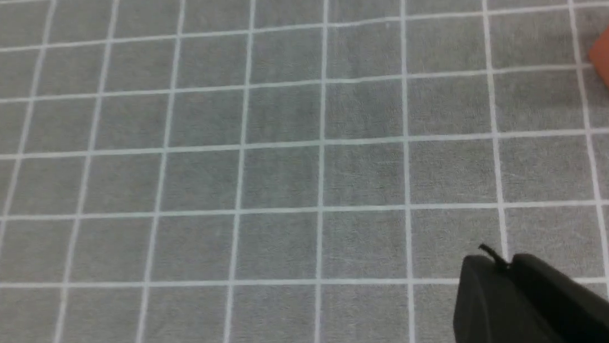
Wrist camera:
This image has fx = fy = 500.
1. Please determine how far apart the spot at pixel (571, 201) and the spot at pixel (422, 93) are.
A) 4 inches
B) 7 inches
A) 4 inches
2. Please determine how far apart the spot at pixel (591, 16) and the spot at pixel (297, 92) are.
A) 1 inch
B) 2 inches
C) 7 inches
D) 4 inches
C) 7 inches
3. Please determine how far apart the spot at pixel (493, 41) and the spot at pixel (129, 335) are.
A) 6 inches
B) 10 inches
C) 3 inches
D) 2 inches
B) 10 inches
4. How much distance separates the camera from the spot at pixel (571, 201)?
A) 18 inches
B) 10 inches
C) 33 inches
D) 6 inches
B) 10 inches
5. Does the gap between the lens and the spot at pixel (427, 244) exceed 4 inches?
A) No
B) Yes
B) Yes
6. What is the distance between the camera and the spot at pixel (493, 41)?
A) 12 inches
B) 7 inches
A) 12 inches
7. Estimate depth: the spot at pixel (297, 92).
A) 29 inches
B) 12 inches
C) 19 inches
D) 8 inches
B) 12 inches
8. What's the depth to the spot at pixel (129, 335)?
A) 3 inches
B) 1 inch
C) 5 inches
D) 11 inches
D) 11 inches
